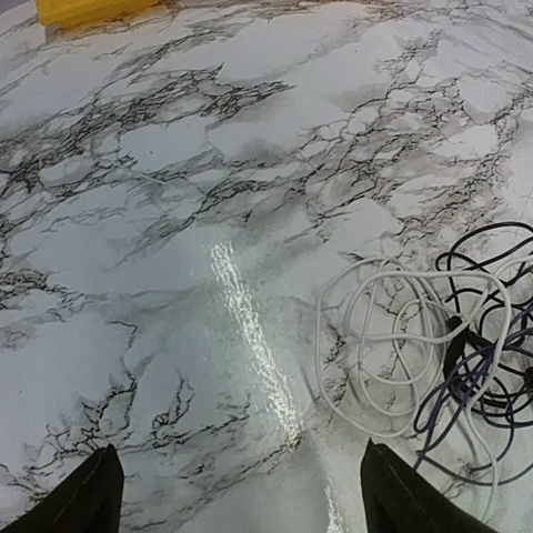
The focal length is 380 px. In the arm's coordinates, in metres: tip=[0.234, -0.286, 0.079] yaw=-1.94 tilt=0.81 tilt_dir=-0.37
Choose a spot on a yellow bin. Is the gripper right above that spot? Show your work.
Yellow bin: at (69, 13)
Where the gripper would land: (243, 448)
Offset right in the image: about -0.150 m
Offset up in the image: about 0.332 m
Image right, in the arm's axes = (cos(yaw), sin(yaw)) = (cos(-1.94), sin(-1.94)) = (-0.361, -0.933)
Image up, in the arm's axes = (-sin(yaw), cos(yaw)) = (0.933, -0.361)
Move = offset right * image right + offset up * image up = -0.150 * (-0.361, -0.933) + 0.332 * (0.933, -0.361) = (0.364, 0.020) m
Goal = tip + move = (0.234, -0.286) + (0.364, 0.020) = (0.598, -0.266) m
Length of the move = sqrt(0.364^2 + 0.020^2) = 0.365 m
Lined up (within 0.02 m)? 0.365 >= 0.02, so no
